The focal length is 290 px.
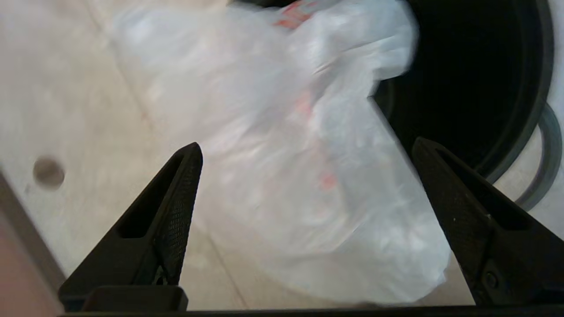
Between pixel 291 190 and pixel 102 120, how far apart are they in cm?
37.9

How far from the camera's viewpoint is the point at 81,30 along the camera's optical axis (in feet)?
1.727

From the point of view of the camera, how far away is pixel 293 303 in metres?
0.574

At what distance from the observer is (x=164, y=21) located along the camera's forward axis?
1.699 ft

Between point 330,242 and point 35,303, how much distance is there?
1.739 ft

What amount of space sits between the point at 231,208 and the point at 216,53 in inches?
11.26

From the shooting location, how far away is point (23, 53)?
1.764 ft

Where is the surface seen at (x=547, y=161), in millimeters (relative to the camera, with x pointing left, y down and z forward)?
(-452, 0, 488)

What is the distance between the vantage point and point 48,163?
55.2 centimetres

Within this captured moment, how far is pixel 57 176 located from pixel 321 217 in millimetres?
514

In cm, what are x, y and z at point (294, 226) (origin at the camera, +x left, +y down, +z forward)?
(-2.3, 12.4, 55.0)

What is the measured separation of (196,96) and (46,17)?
309mm

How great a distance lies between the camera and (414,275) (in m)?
0.551

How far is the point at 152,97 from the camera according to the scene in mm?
529

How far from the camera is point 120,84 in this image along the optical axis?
0.531m

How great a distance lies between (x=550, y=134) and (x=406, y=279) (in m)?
0.353

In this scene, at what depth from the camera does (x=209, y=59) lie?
52.2cm

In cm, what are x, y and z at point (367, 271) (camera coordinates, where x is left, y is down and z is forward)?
(-16.5, 21.4, 55.7)
